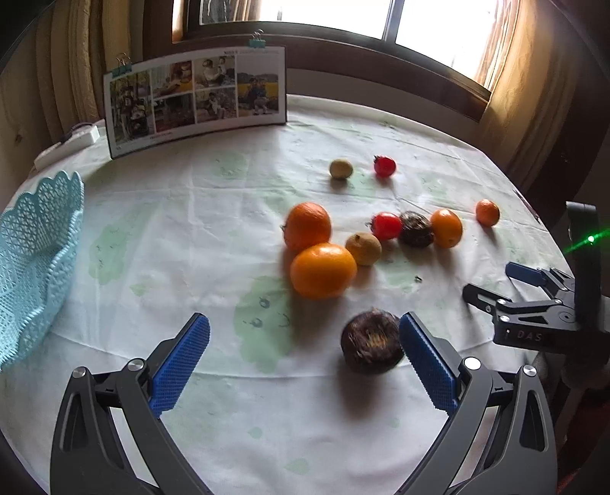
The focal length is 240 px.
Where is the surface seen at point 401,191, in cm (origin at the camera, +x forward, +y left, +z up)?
(26.5, -12.2, 7.3)

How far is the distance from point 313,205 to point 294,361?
10.8cm

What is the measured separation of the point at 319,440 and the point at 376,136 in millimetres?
427

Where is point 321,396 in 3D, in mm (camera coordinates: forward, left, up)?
(118, -11, -86)

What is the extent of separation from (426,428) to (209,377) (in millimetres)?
144

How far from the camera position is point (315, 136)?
328 mm

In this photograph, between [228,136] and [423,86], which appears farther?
[423,86]

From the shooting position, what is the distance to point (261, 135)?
1.021 ft

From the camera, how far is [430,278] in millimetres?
185

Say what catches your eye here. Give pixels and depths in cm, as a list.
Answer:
- dark wrinkled fruit (372, 342): 11.9 cm

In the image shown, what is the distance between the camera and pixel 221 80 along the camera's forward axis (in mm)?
266

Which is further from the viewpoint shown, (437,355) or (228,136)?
(228,136)

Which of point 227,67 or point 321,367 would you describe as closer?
point 321,367

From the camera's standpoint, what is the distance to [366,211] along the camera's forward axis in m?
0.230

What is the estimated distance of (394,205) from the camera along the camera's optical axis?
0.244 meters

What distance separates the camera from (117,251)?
158 mm

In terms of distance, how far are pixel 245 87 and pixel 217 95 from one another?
46 millimetres

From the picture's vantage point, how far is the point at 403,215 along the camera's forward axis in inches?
8.25
